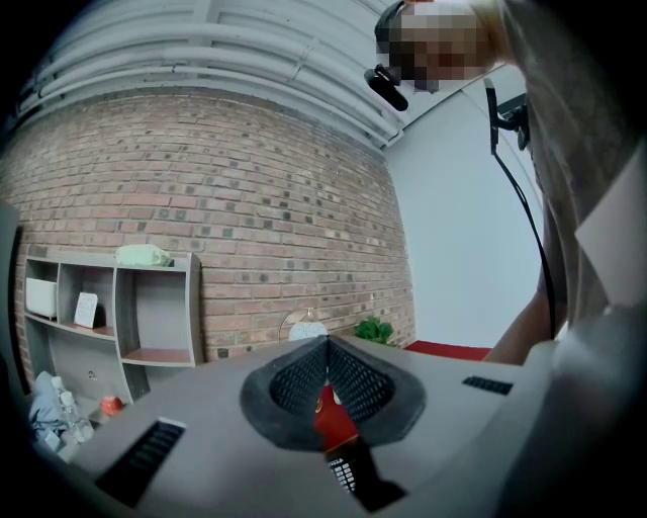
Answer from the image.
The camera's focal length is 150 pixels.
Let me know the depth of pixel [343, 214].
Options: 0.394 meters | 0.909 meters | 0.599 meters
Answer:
0.909 meters
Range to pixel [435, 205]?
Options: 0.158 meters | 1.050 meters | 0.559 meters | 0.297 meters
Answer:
1.050 meters
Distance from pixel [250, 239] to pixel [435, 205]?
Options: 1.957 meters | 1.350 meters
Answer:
1.350 meters
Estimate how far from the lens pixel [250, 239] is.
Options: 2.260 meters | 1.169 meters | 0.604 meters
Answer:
0.604 meters
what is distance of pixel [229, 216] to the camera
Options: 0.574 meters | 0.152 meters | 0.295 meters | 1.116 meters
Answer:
0.574 meters
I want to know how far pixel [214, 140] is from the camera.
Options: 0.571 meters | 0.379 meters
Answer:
0.571 meters
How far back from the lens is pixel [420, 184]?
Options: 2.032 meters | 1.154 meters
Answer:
1.154 meters
